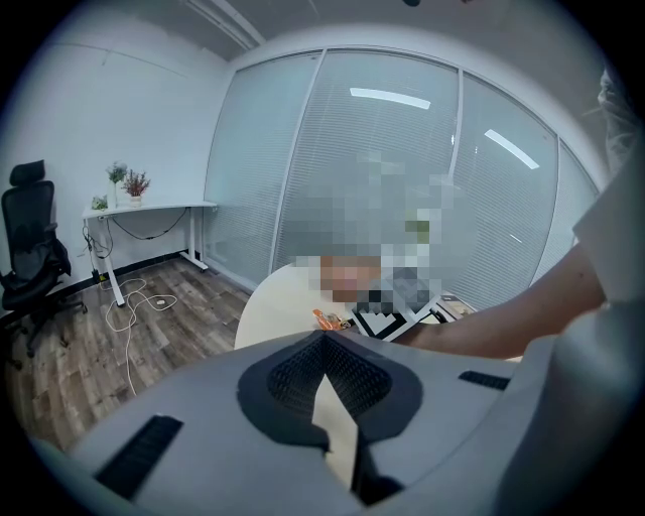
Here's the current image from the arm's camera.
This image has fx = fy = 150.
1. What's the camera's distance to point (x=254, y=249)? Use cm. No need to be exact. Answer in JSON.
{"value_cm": 132}
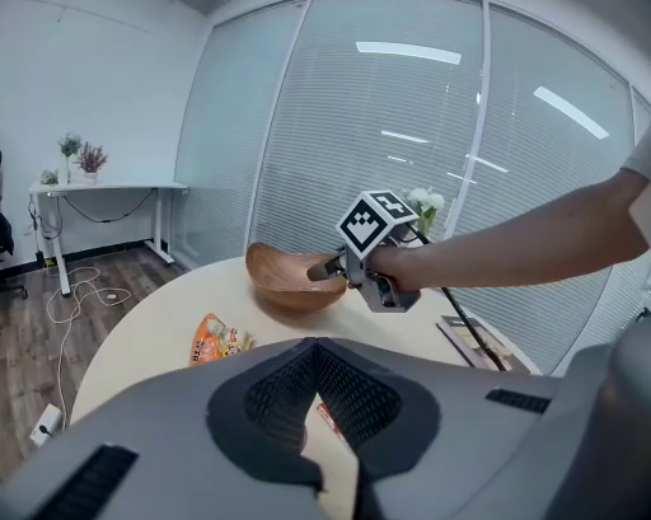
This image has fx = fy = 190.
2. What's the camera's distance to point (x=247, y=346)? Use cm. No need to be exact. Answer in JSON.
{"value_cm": 26}
